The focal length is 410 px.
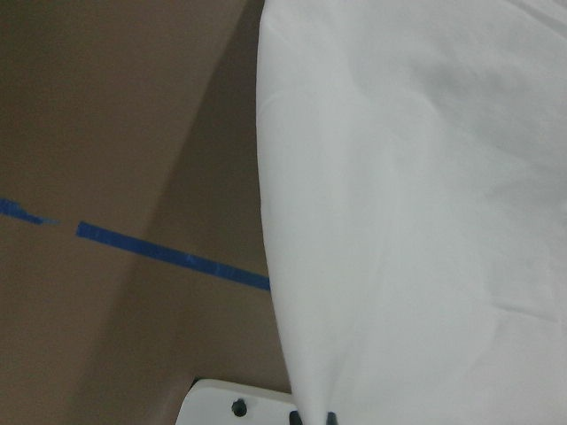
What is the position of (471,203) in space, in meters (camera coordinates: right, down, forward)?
(0.137, -0.009, 0.301)

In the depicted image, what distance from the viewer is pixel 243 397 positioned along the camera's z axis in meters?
0.297

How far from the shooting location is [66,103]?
261 mm

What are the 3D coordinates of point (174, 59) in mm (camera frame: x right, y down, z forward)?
(-72, -102, 272)

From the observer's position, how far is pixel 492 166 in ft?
1.009

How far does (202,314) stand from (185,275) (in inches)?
1.22

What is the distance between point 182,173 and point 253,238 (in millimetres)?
66

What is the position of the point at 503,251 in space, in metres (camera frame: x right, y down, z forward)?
(0.164, 0.028, 0.308)

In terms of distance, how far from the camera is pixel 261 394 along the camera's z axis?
0.302 metres

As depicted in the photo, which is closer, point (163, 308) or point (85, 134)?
point (85, 134)

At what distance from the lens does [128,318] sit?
11.18 inches

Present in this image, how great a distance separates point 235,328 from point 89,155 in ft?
0.508

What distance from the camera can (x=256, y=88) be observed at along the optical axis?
0.281 meters

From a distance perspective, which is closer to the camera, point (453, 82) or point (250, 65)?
point (250, 65)

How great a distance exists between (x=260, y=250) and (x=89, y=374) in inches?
5.71

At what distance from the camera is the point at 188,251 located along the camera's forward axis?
287 millimetres

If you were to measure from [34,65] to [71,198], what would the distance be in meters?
0.085

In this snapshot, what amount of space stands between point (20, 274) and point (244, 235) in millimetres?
147

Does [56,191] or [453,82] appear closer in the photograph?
[56,191]

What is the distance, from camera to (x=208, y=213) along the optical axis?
0.939 ft

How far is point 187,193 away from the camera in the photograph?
0.282 metres
